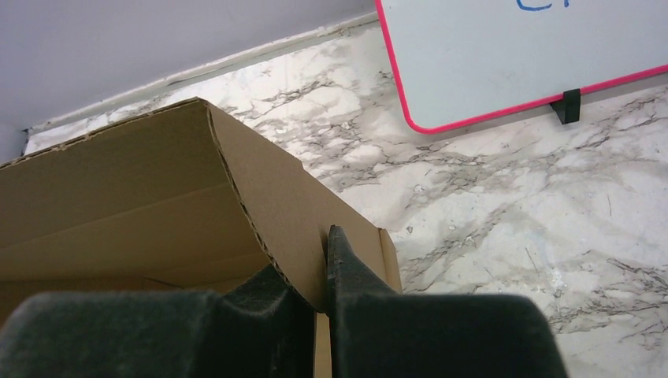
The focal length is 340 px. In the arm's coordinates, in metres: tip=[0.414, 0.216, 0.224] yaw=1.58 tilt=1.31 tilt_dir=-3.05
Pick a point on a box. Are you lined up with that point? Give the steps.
Box: at (168, 202)
Spot straight below the gripper: (324, 234)
Offset right in the image ≈ -0.070 m
Offset up in the image ≈ 0.017 m
Image right, in the arm's axes = (cos(yaw), sin(yaw)) = (cos(1.58), sin(1.58)) = (-0.009, 1.000)
Image up, in the arm's axes = (-sin(yaw), cos(yaw)) = (-1.000, -0.009)
Move = offset right × image right + offset up × image up = -0.070 × (-0.009, 1.000) + 0.017 × (-1.000, -0.009) = (-0.016, -0.070) m
Goal = tip + move = (0.414, 0.216) + (-0.016, -0.070) = (0.398, 0.146) m
Length of the move = √((-0.016)² + (-0.070)²) = 0.072 m
Lined up (within 0.02 m)? 0.072 ≥ 0.02, so no
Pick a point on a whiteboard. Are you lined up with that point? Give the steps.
Whiteboard: at (490, 57)
Spot straight below the gripper: (324, 234)
Offset right in the image ≈ 0.111 m
Offset up in the image ≈ 0.199 m
Image right, in the arm's axes = (cos(yaw), sin(yaw)) = (cos(1.58), sin(1.58)) = (-0.009, 1.000)
Image up, in the arm's axes = (-sin(yaw), cos(yaw)) = (-1.000, -0.009)
Move = offset right × image right + offset up × image up = 0.111 × (-0.009, 1.000) + 0.199 × (-1.000, -0.009) = (-0.200, 0.109) m
Goal = tip + move = (0.414, 0.216) + (-0.200, 0.109) = (0.214, 0.325) m
Length of the move = √((-0.200)² + 0.109²) = 0.228 m
Lined up (within 0.02 m)? 0.228 ≥ 0.02, so no
